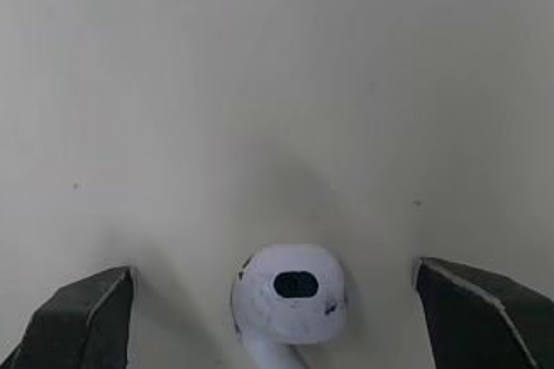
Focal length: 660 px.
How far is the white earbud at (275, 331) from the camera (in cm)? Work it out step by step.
Actual size ~ 1.4 cm
Opposite edges: (236, 324), (328, 341)
Apparent size = sqrt((328 - 236)**2 + (341 - 324)**2) = 94 px
Depth = focal length * actual size / apparent size = 660 * 1.4 / 94 = 9.8 cm
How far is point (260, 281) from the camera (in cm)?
10.0
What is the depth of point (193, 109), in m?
0.098
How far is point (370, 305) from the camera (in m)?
0.104
